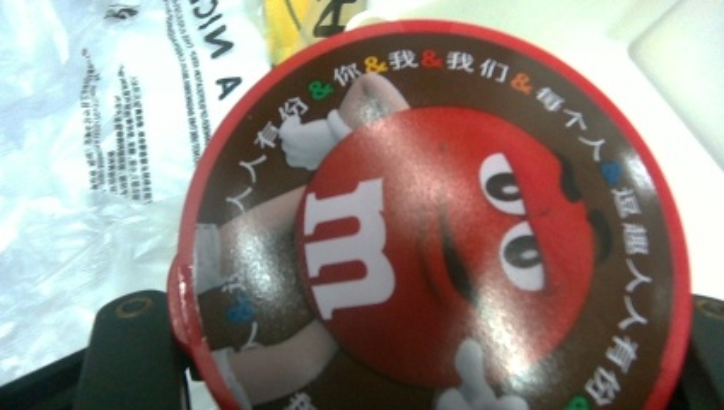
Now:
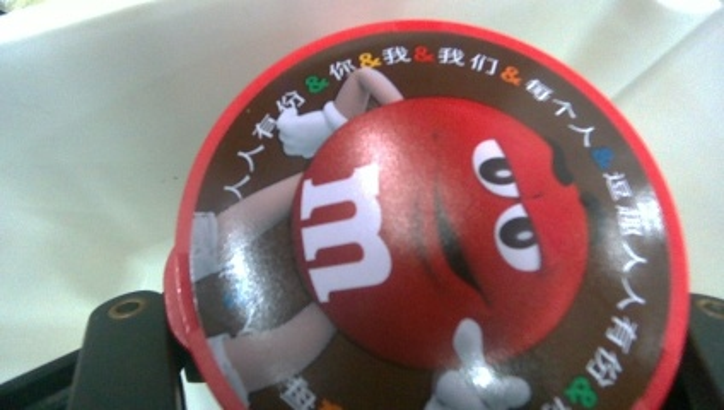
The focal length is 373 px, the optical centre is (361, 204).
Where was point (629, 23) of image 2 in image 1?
out of view
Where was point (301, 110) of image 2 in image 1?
moved
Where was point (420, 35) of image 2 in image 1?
moved
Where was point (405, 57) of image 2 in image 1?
moved
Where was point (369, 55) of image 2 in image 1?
moved
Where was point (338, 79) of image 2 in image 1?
moved
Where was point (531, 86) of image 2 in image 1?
moved
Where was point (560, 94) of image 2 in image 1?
moved
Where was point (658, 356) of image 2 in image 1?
moved
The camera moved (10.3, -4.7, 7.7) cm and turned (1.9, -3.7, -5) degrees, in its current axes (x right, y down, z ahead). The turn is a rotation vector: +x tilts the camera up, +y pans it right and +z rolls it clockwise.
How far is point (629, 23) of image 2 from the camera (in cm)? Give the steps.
In image 1: out of view, so can't triangulate
Depth ≈ 9.0 cm
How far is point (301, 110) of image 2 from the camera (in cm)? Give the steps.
In image 1: it moved, so can't triangulate
Depth ≈ 4.7 cm
